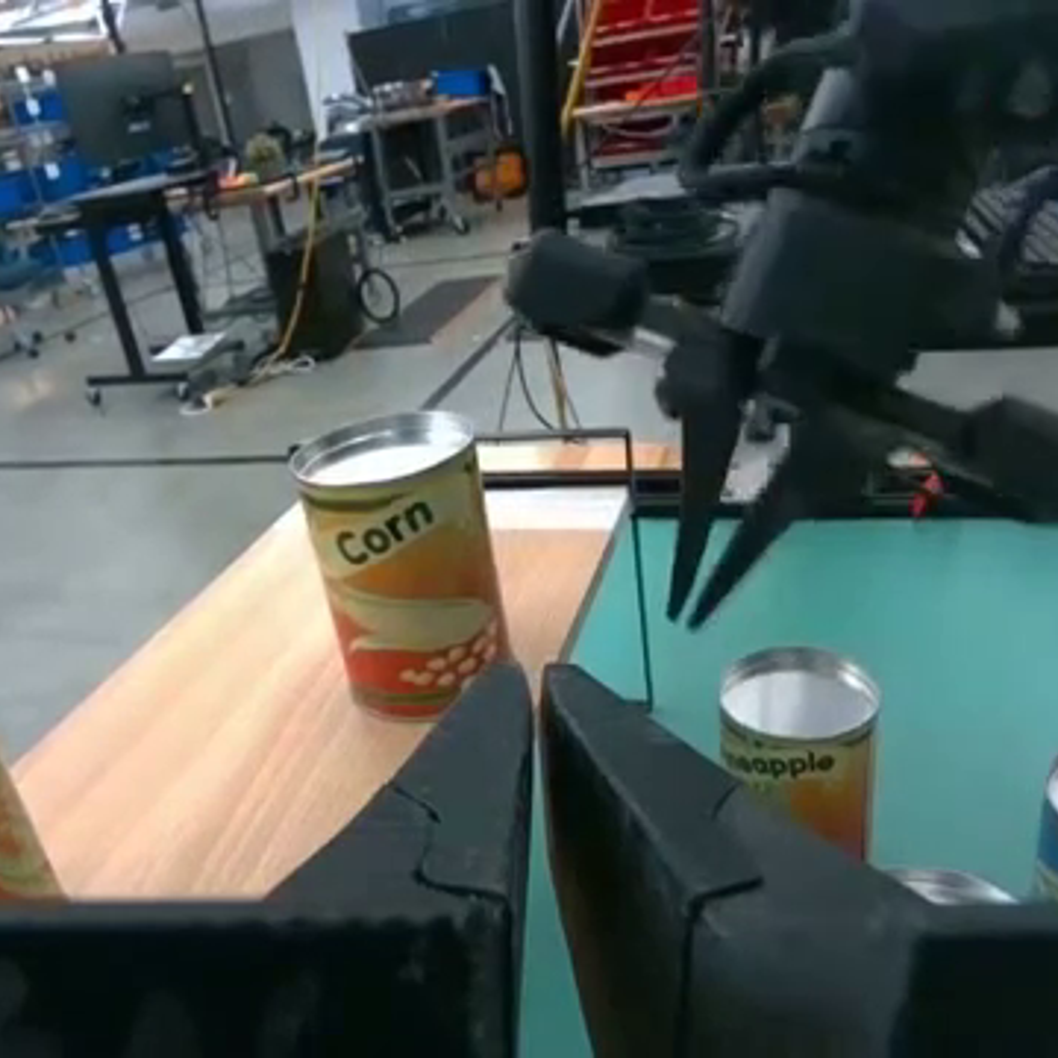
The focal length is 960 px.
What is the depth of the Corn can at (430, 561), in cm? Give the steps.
Real size ~ 6.3 cm
Endpoints: (325, 586), (491, 548)
Apparent size = sqrt((491 - 325)**2 + (586 - 548)**2) = 170 px
Depth = focal length * real size / apparent size = 960 * 6.3 / 170 = 35.6 cm
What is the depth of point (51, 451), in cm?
394.9
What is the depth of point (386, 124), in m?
5.381
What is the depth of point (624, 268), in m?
0.292
